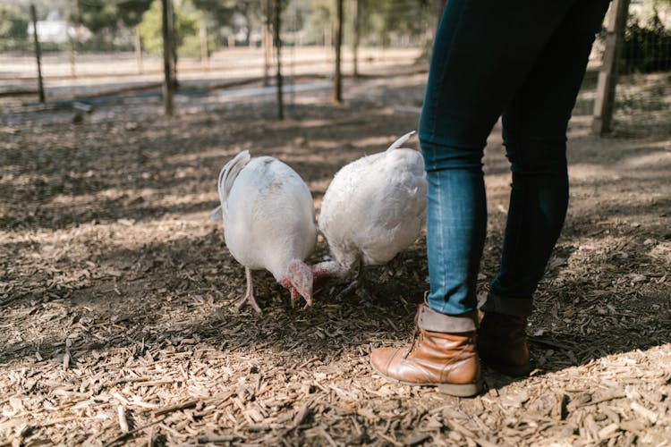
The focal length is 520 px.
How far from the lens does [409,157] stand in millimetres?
2607

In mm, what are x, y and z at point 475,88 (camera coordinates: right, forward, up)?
(383, 1409, 368)

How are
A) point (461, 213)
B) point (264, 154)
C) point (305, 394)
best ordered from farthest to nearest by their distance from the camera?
point (264, 154)
point (305, 394)
point (461, 213)

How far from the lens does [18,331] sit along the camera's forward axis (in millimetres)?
2312

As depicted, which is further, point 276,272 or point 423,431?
point 276,272

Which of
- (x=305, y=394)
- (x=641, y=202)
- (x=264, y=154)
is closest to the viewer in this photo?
(x=305, y=394)

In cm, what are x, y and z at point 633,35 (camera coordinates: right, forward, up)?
(408, 705, 258)

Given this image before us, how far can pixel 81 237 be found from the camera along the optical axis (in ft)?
11.5

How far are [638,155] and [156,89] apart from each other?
961 centimetres

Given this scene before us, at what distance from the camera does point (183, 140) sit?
21.5 feet

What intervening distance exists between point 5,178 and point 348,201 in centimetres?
392

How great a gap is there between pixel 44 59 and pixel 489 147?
19.3m

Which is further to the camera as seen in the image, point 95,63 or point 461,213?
point 95,63

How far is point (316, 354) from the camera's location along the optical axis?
81.4 inches

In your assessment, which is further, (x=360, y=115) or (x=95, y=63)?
(x=95, y=63)

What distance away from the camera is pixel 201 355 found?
6.89ft

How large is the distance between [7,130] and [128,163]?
2.65 metres

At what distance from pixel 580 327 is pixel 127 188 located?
12.8ft

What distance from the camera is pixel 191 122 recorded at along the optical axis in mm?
7734

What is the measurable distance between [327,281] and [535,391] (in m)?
1.08

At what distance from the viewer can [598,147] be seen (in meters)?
5.32

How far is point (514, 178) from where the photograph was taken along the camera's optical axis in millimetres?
1649

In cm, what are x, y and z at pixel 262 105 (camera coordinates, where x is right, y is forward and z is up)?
(-133, 938, 214)
